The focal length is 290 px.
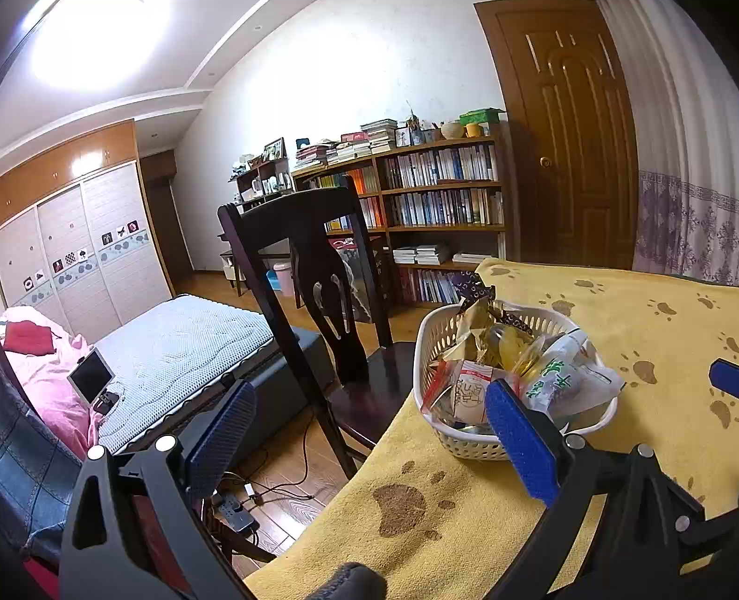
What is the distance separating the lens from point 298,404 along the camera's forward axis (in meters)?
1.24

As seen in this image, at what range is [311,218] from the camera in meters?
0.68

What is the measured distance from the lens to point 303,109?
2073mm

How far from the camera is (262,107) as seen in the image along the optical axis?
2315 millimetres

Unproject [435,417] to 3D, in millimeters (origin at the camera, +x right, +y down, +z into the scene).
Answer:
(41, 72, 163)

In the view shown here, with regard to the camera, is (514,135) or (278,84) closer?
(514,135)

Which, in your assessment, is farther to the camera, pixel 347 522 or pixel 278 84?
pixel 278 84

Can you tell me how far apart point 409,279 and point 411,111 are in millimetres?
1174

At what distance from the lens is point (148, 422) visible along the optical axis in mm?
751

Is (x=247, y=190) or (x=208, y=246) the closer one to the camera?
(x=247, y=190)

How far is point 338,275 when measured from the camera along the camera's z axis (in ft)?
2.46

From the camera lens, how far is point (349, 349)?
2.600 ft

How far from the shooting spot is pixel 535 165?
53.60 inches

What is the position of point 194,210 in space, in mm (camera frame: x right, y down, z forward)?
(-2943, -1509, 4030)

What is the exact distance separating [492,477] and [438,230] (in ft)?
5.47

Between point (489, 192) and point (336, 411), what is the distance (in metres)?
1.40

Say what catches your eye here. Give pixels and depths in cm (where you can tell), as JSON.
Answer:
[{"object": "dark wooden chair", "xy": [324, 281], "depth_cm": 71.9}, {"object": "white perforated basket", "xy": [429, 333], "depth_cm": 25.9}, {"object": "white-and-green packet", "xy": [565, 377], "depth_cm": 15.8}, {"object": "red-edged clear packet", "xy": [467, 389]}, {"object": "bed", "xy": [175, 351], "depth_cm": 120.2}]

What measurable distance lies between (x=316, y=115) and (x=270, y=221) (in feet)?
6.58
